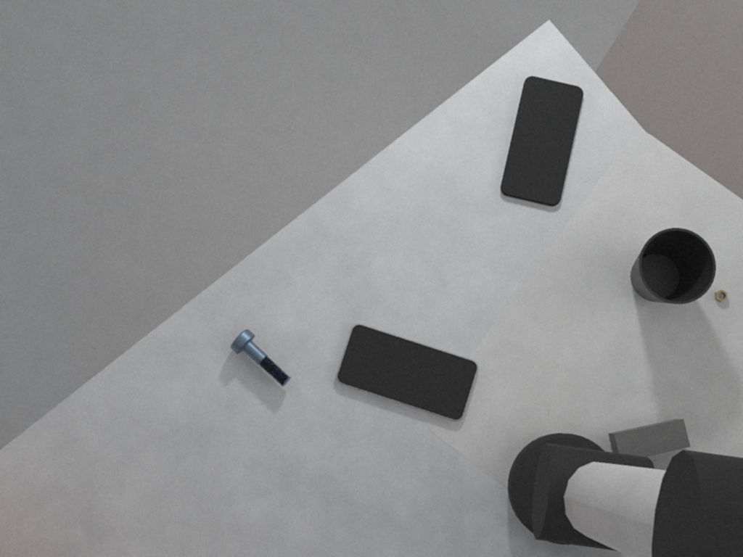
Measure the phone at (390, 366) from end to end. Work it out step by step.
True size ≈ 15.7 cm
Edges: (343, 351), (471, 392)
Size in pixels = √((471 − 343)² + (392 − 351)²) = 134 px
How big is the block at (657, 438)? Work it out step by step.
True size ≈ 8.8 cm
Edges: (612, 448), (686, 432)
Size in pixels = √((686 − 612)² + (448 − 432)²) = 76 px
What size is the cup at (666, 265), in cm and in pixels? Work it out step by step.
True size ≈ 9.0 cm
Edges: (633, 265), (715, 265)
Size in pixels = 715 − 633 = 82 px
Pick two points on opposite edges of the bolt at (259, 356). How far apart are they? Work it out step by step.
True size ≈ 7.8 cm
Edges: (237, 337), (288, 380)
Size in pixels = √((288 − 237)² + (380 − 337)²) = 67 px
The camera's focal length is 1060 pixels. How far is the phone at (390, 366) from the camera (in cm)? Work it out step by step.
Distance from the camera = focal length × true size ÷ size in pixels = 1060 × 15.7 ÷ 134 = 124.2 cm
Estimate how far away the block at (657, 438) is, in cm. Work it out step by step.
Distance from the camera = focal length × true size ÷ size in pixels = 1060 × 8.8 ÷ 76 = 122.7 cm
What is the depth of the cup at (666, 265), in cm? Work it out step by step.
Distance from the camera = focal length × true size ÷ size in pixels = 1060 × 9.0 ÷ 82 = 116.3 cm
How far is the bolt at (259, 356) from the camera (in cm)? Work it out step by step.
Distance from the camera = focal length × true size ÷ size in pixels = 1060 × 7.8 ÷ 67 = 123.4 cm
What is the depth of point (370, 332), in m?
1.257
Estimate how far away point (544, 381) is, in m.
1.257
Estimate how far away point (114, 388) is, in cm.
125.8
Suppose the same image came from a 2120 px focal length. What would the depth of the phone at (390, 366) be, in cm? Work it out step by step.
Distance from the camera = focal length × true size ÷ size in pixels = 2120 × 15.7 ÷ 134 = 248.4 cm
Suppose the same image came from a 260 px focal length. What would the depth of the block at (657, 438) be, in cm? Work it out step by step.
Distance from the camera = focal length × true size ÷ size in pixels = 260 × 8.8 ÷ 76 = 30.1 cm
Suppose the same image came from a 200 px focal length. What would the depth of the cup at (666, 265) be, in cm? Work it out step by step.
Distance from the camera = focal length × true size ÷ size in pixels = 200 × 9.0 ÷ 82 = 22.0 cm
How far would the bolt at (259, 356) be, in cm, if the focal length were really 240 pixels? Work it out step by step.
Distance from the camera = focal length × true size ÷ size in pixels = 240 × 7.8 ÷ 67 = 27.9 cm
